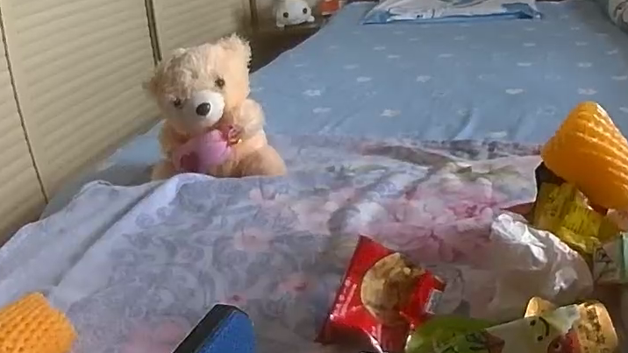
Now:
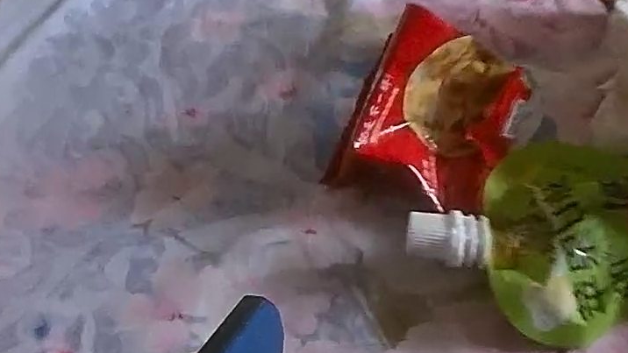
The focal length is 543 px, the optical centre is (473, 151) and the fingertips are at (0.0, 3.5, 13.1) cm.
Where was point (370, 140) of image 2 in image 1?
[340, 314]
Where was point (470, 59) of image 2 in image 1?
[401, 266]
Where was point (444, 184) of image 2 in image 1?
[386, 341]
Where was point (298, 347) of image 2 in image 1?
out of view
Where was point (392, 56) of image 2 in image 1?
[351, 266]
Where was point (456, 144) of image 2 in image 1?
[395, 317]
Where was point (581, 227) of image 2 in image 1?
out of view
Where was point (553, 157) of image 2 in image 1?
[448, 323]
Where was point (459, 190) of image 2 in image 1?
[395, 344]
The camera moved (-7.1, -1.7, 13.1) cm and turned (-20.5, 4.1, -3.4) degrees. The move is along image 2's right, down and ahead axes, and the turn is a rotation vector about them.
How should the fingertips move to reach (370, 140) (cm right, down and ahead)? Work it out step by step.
Same point in image 1: (340, 314)
Lens distortion: too large to triangulate
Estimated depth ≈ 19.0 cm
Right of the camera = (x - centre x) * depth / focal length = (370 - 473) * 19.0 / 543 = -3.6 cm
Down from the camera = (y - centre y) * depth / focal length = (140 - 151) * 19.0 / 543 = -0.4 cm
Offset = (right, down, depth) - fingertips = (-3.6, -0.4, 19.0) - (0.0, 3.5, 13.1) = (-3.6, -3.9, 5.9) cm
If I closed now, would that point be between the fingertips? no
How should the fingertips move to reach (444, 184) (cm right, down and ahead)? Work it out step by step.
Same point in image 1: (386, 341)
Lens distortion: too large to triangulate
Estimated depth ≈ 20.1 cm
Right of the camera = (x - centre x) * depth / focal length = (444 - 473) * 20.1 / 543 = -1.1 cm
Down from the camera = (y - centre y) * depth / focal length = (184 - 151) * 20.1 / 543 = 1.2 cm
Offset = (right, down, depth) - fingertips = (-1.1, 1.2, 20.1) - (0.0, 3.5, 13.1) = (-1.1, -2.3, 7.0) cm
If I closed now, would that point be between the fingertips? no
